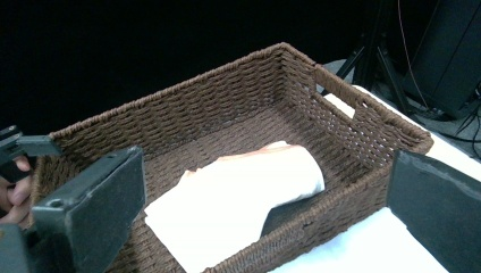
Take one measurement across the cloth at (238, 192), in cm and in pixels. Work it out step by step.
Real size ≈ 22.3 cm
Edge pixels: (167, 247), (299, 146)
Size in pixels = √((299 − 167)² + (247 − 146)²) = 166 px
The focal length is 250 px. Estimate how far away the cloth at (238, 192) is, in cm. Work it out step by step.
Distance = focal length × real size ÷ size in pixels = 250 × 22.3 ÷ 166 = 33.6 cm
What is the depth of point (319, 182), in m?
0.323
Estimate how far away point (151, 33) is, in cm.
87.7
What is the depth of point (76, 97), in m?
0.902
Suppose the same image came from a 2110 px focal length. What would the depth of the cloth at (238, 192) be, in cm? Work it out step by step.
Distance = focal length × real size ÷ size in pixels = 2110 × 22.3 ÷ 166 = 283.5 cm
